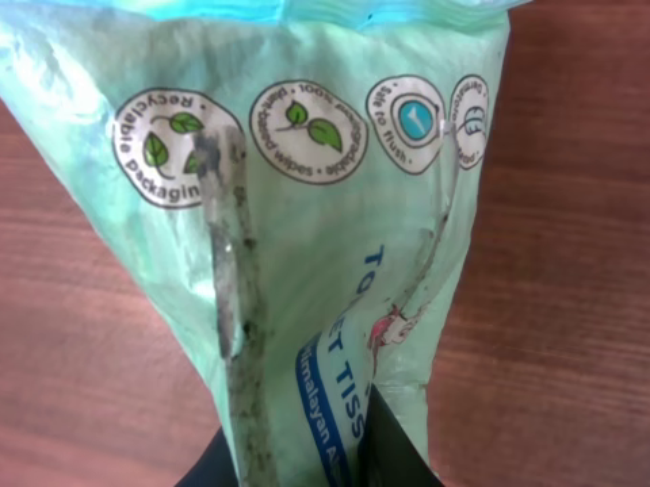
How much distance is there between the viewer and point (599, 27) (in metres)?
0.163

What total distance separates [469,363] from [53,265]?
18.4cm

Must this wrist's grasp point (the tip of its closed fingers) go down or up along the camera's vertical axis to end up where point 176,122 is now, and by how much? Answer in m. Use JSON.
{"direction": "up", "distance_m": 0.050}

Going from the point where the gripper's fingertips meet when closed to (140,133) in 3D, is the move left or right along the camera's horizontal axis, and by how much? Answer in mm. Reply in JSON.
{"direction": "left", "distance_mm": 21}

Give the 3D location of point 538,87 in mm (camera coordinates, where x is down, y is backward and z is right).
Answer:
(-58, -164, 79)

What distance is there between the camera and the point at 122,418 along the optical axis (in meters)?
0.178

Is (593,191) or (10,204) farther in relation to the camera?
(10,204)

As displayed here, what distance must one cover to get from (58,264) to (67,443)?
78 mm

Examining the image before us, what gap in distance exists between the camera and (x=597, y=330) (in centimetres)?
14.6

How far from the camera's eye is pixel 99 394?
0.183 meters

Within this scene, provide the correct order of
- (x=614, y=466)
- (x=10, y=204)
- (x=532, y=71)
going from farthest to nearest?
(x=10, y=204), (x=532, y=71), (x=614, y=466)

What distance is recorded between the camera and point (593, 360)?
5.71 inches

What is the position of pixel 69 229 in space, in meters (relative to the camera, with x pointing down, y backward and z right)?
(-0.007, -0.201, -0.119)

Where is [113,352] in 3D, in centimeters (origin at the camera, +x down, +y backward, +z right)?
(4.7, -18.5, -9.1)

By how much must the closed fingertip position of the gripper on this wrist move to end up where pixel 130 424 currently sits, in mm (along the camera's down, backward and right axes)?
(40, -82, -77)

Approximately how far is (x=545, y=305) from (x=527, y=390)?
0.096 ft

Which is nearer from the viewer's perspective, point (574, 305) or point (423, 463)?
point (423, 463)

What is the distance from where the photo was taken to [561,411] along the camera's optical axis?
0.145 metres

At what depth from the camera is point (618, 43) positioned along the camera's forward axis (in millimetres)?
160

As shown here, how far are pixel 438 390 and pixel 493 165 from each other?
0.275 feet

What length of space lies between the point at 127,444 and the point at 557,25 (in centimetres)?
23.5

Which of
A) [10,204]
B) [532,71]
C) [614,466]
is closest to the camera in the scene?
[614,466]

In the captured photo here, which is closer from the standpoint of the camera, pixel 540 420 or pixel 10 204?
pixel 540 420

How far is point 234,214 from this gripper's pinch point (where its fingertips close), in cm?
5.6

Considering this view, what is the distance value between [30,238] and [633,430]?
10.00 inches

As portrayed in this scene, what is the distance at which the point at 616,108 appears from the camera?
15.7cm

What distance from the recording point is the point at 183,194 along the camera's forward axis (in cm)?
5.4
